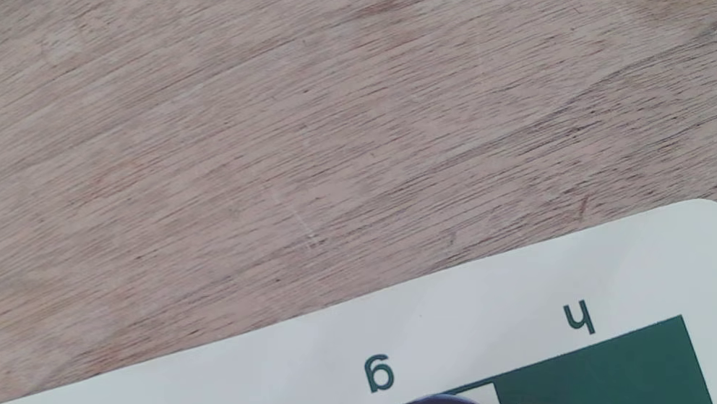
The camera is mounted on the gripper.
From where this photo was taken, how far away is the spot at (319, 265)? No need to be exact.

17 centimetres

Would the spot at (275, 340) be more than 24 centimetres from the camera in this shot?

no

How much distance separates the camera from the spot at (400, 276)? No need to be exact.

17 centimetres

How long would a straight line from the spot at (504, 327) to the spot at (275, 340) be? No need to be exact.

4 centimetres

what is distance of the spot at (486, 258) to the camera
No need to be exact.

16 centimetres

Quick one: depth of the spot at (504, 327)? No need to be exact.

16 centimetres

